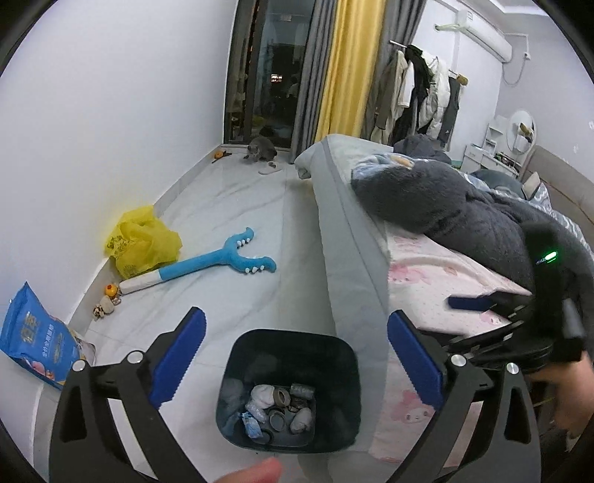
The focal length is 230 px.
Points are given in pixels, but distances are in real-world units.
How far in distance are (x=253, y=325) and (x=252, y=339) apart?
12.90 inches

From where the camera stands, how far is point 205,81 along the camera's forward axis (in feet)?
4.233

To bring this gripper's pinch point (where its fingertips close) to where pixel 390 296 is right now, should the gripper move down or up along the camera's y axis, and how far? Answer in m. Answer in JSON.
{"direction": "down", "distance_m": 0.040}

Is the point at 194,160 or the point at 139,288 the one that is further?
the point at 194,160

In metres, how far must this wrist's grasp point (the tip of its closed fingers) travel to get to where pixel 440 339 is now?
0.125

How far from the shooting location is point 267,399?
0.477 meters

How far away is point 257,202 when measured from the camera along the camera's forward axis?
4.363ft

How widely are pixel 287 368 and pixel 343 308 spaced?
0.645 ft

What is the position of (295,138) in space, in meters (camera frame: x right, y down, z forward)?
(0.003, -0.936, 1.833)

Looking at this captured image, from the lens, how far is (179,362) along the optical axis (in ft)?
0.254

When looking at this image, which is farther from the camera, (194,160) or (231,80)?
(231,80)

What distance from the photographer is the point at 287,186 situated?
1557mm

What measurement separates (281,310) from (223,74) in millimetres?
2079

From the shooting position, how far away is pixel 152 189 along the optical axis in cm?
98.9

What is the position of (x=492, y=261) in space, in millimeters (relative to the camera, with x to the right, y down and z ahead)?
(410, 32, 345)

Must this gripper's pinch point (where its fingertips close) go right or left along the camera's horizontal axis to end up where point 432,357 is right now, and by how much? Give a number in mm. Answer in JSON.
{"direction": "right", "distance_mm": 53}

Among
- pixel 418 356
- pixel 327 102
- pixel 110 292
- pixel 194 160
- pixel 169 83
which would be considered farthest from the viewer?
pixel 327 102

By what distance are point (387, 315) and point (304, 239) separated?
0.804m

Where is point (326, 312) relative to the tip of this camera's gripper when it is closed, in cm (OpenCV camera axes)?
(10.8, 19.6, 64.6)

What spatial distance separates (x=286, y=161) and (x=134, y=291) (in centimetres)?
170.0

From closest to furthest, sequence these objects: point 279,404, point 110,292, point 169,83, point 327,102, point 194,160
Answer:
point 279,404, point 110,292, point 169,83, point 194,160, point 327,102

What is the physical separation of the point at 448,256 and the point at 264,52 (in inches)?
94.58

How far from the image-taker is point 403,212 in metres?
0.375

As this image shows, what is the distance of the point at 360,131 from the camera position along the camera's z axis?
180.6 cm

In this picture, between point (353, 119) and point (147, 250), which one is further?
point (353, 119)

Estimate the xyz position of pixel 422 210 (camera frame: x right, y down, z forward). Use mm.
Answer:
(225, -64, 358)

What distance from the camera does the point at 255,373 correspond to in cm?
49.9
